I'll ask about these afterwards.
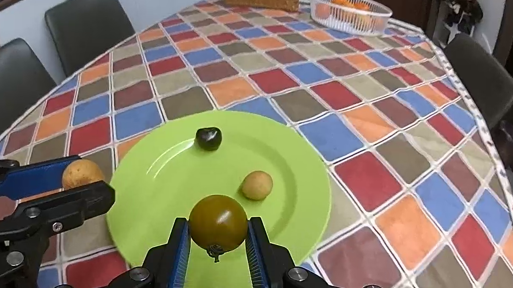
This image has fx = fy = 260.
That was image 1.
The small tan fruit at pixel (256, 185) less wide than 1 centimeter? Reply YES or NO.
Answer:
NO
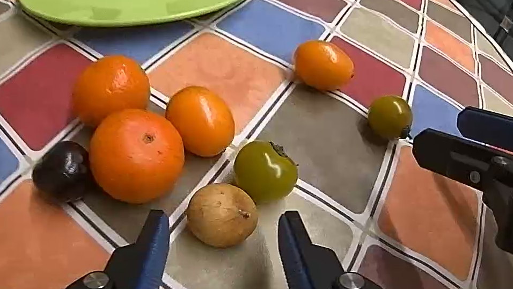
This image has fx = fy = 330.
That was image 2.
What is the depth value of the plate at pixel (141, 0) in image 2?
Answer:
approximately 24.1 centimeters
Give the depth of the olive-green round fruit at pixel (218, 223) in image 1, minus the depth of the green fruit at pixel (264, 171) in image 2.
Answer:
-2.6 centimeters
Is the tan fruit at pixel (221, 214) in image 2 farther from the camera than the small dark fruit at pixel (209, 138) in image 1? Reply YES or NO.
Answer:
NO
